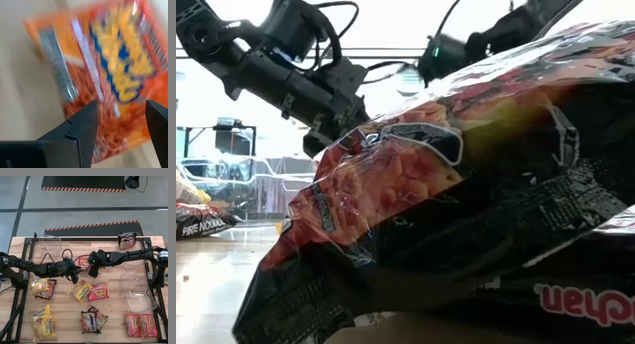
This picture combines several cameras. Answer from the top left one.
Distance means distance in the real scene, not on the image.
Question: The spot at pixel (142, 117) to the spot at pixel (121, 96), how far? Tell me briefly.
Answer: Close to 1.0 in.

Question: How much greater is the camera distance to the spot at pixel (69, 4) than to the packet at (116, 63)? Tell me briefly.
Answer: Estimated 2.1 in.

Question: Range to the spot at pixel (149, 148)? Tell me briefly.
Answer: Roughly 6.0 in.

